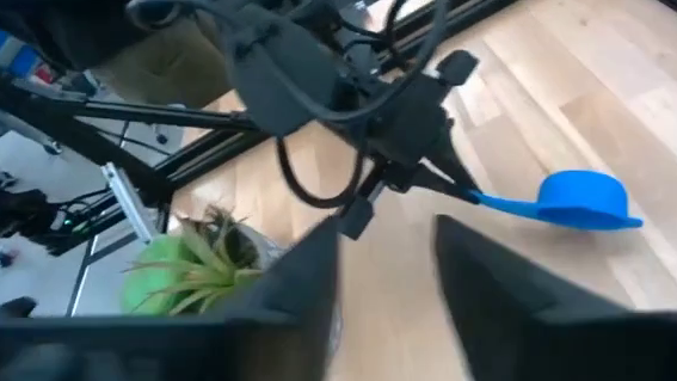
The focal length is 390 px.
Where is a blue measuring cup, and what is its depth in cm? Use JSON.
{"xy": [582, 203], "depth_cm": 27.0}
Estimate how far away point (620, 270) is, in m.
0.288
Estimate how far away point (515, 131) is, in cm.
39.6
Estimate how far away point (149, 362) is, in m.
0.035
